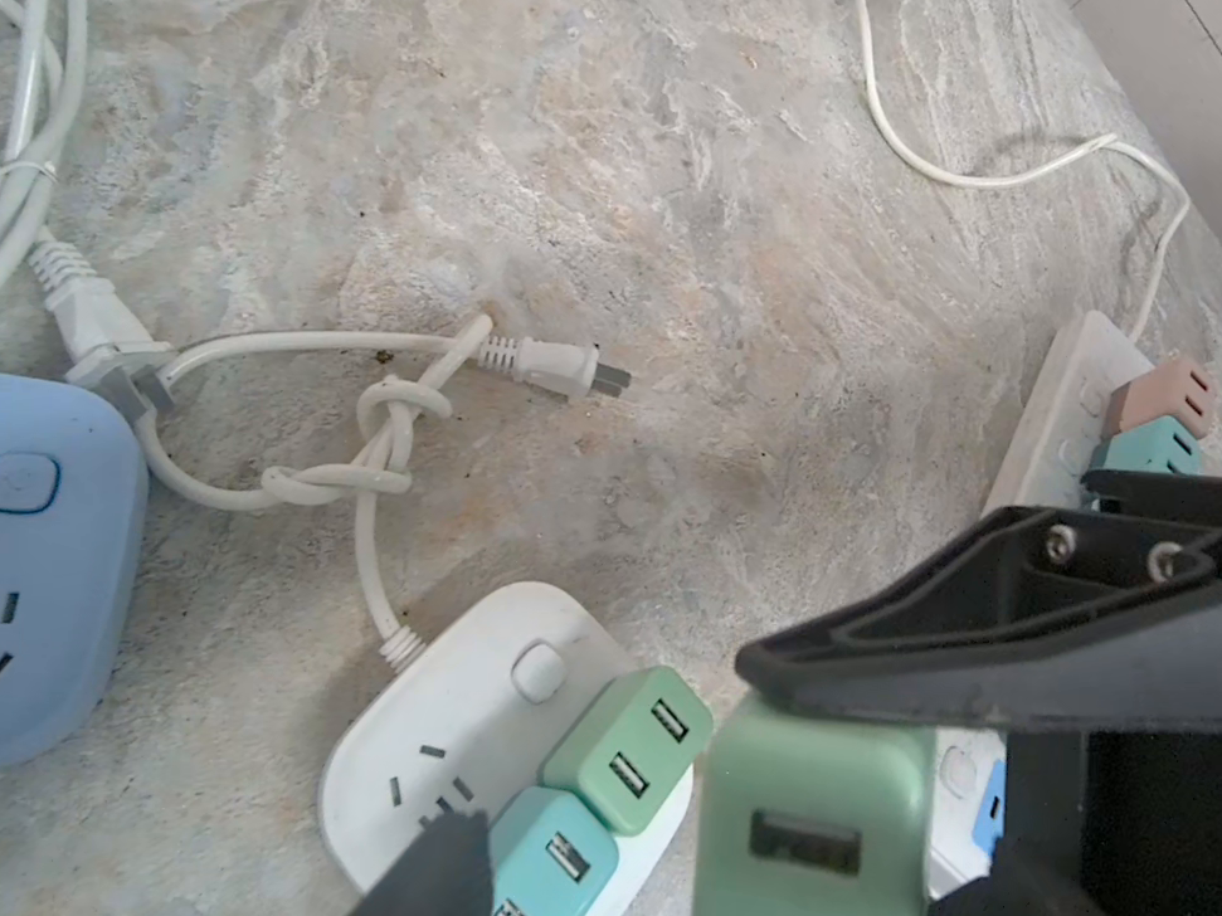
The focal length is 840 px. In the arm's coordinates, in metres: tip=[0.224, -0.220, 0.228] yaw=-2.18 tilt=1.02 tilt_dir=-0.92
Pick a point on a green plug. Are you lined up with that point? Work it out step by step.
Green plug: at (806, 887)
Where the gripper would land if it went straight down: (721, 858)
Error right in the image: about 0.009 m
Error up in the image: about -0.002 m
Image right, in the arm's axes = (cos(yaw), sin(yaw)) = (cos(-2.18), sin(-2.18)) = (-0.572, -0.820)
Image up, in the arm's axes = (-sin(yaw), cos(yaw)) = (0.820, -0.572)
Move = error right * image right + error up * image up = 0.009 * (-0.572, -0.820) + (-0.002) * (0.820, -0.572) = (-0.007, -0.006) m
Goal = tip + move = (0.224, -0.220) + (-0.007, -0.006) = (0.217, -0.226) m
Distance to move = sqrt((-0.007)^2 + (-0.006)^2) = 0.009 m
Lined up (within 0.02 m)? 0.009 < 0.02, so yes
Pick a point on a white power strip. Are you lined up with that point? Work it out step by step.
White power strip: at (470, 680)
Where the gripper would land if it went straight down: (721, 858)
Error right in the image: about 0.005 m, ignoring height (the point only appears left of the landing spot because of the viewpoint)
Error up in the image: about 0.046 m
Image right, in the arm's axes = (cos(yaw), sin(yaw)) = (cos(-2.18), sin(-2.18)) = (-0.572, -0.820)
Image up, in the arm's axes = (-sin(yaw), cos(yaw)) = (0.820, -0.572)
Move = error right * image right + error up * image up = 0.005 * (-0.572, -0.820) + 0.046 * (0.820, -0.572) = (0.035, -0.030) m
Goal = tip + move = (0.224, -0.220) + (0.035, -0.030) = (0.259, -0.250) m
Distance to move = sqrt(0.035^2 + (-0.030)^2) = 0.046 m
Lined up (within 0.02 m)? 0.046 >= 0.02, so no
